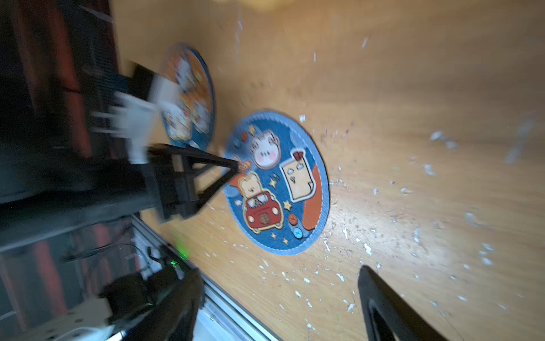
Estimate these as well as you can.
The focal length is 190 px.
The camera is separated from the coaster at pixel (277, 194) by 0.244 metres.
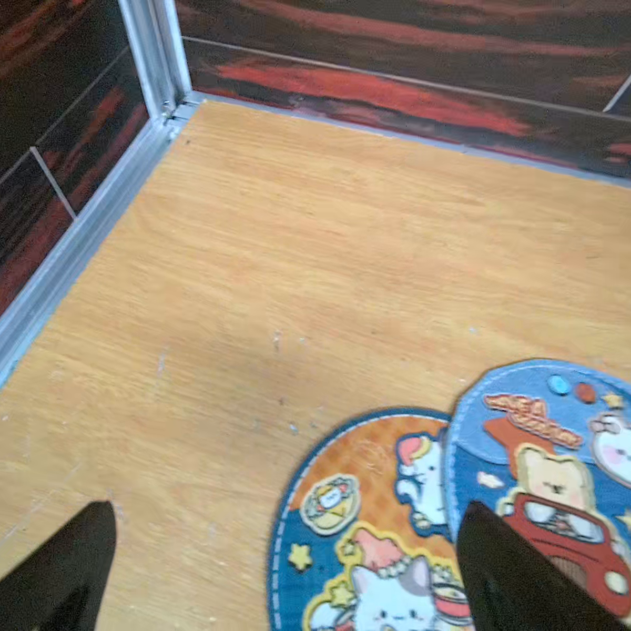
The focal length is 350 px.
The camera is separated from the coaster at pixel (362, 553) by 0.200 metres.
